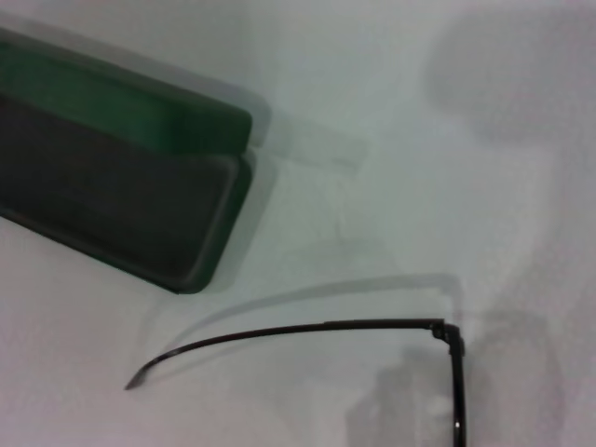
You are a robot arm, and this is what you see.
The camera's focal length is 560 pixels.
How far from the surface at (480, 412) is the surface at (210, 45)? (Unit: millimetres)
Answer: 203
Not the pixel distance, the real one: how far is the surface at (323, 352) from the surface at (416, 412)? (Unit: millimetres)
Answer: 45
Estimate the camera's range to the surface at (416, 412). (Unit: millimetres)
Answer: 234
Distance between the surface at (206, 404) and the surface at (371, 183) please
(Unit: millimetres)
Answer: 122
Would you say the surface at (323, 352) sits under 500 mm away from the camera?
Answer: Yes
